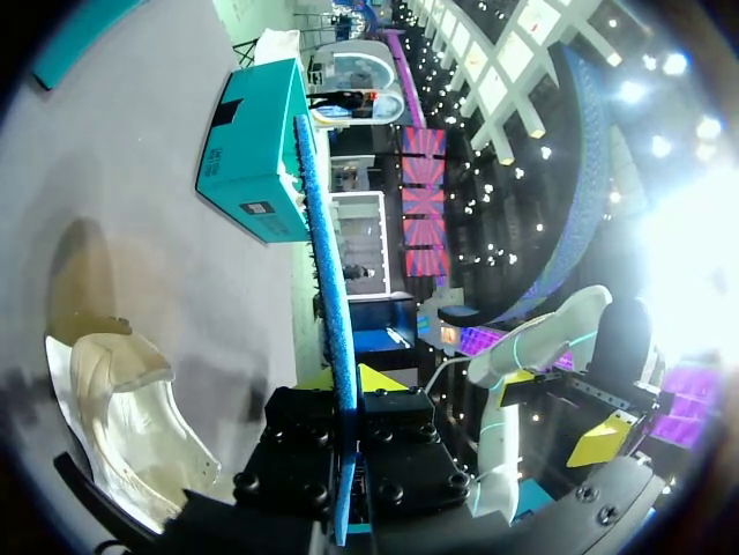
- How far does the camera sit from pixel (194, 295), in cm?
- 30.1 cm
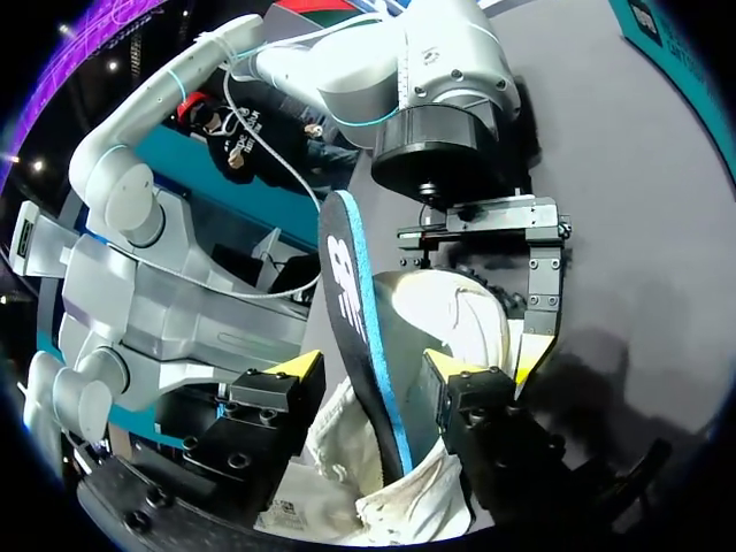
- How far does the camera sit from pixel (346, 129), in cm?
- 28.4 cm
